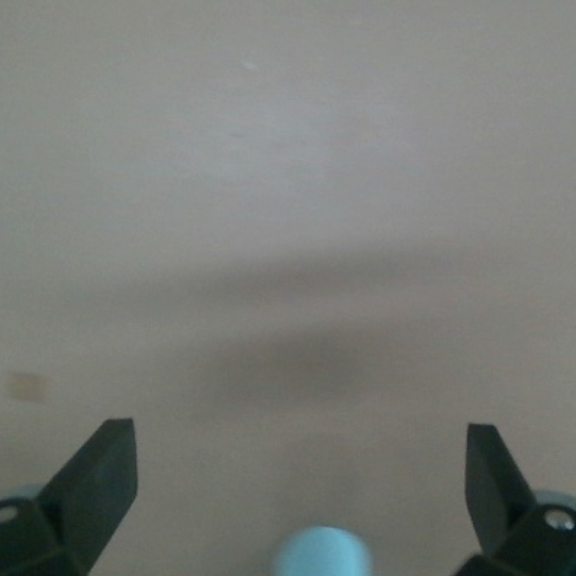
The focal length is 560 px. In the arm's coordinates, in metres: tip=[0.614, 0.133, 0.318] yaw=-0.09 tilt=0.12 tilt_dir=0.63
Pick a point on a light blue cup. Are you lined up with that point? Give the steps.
Light blue cup: at (315, 550)
Spot straight below the gripper: (293, 286)
Offset right in the picture ~ 0.014 m
Offset up in the picture ~ -0.222 m
Picture right, in the arm's axes = (cos(yaw), sin(yaw)) = (cos(-0.09), sin(-0.09)) = (0.996, -0.090)
Picture up, in the arm's axes = (-sin(yaw), cos(yaw)) = (0.090, 0.996)
Move = offset right * picture right + offset up * picture up = 0.014 * (0.996, -0.090) + (-0.222) * (0.090, 0.996) = (-0.006, -0.222) m
Goal = tip + move = (0.614, 0.133) + (-0.006, -0.222) = (0.608, -0.089) m
Length of the move = sqrt((-0.006)**2 + (-0.222)**2) = 0.222 m
Lined up (within 0.02 m)? 0.222 >= 0.02, so no
